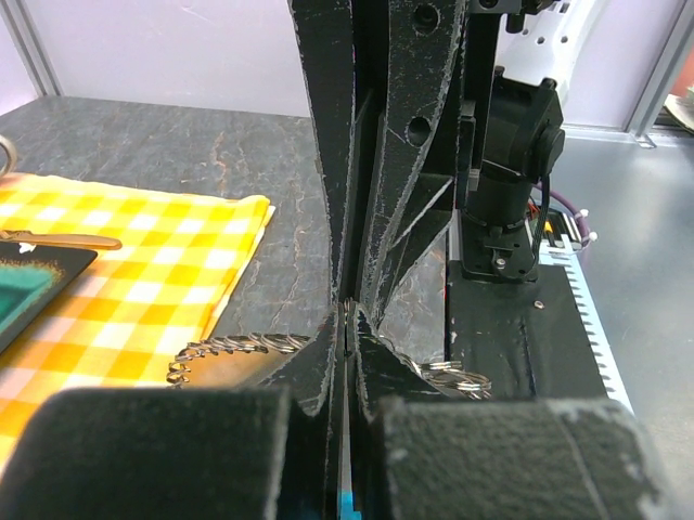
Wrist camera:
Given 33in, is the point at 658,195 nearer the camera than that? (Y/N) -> Y
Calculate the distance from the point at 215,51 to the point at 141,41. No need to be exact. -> 5in
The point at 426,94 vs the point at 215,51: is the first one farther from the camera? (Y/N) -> N
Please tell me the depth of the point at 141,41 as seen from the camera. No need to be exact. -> 27in
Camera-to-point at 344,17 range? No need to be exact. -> 5in
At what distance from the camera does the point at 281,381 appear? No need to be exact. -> 3in
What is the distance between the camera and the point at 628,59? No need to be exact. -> 24in
